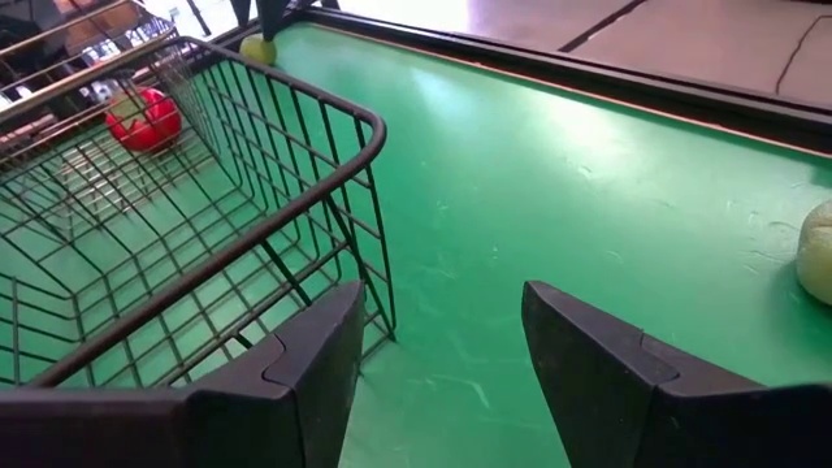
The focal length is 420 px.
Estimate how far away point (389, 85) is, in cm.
46.1
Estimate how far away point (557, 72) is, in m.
0.38
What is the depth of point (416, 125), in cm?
38.8
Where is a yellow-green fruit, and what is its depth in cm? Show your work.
Position in the image: (815, 232)
Edges: (814, 209), (814, 295)
Size in pixels = 295 − 209 = 86 px
Physical size ≈ 3.9 cm
Depth = focal length × physical size / size in pixels = 420 × 3.9 / 86 = 19.0 cm
